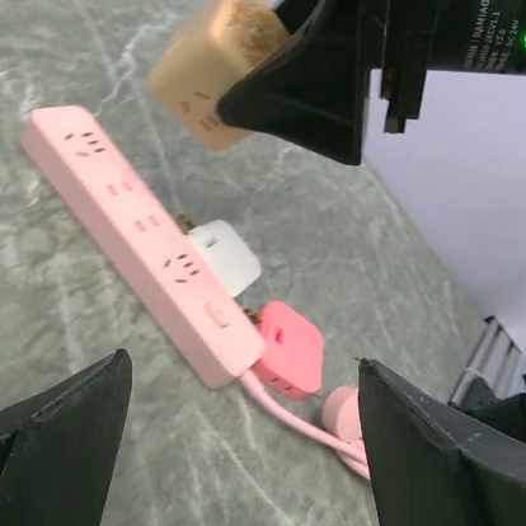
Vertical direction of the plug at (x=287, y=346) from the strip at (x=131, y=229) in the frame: down
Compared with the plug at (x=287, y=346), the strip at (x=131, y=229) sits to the left in the photo.
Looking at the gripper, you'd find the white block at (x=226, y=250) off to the left in this shot.
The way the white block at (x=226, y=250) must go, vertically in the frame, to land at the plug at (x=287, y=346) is down.
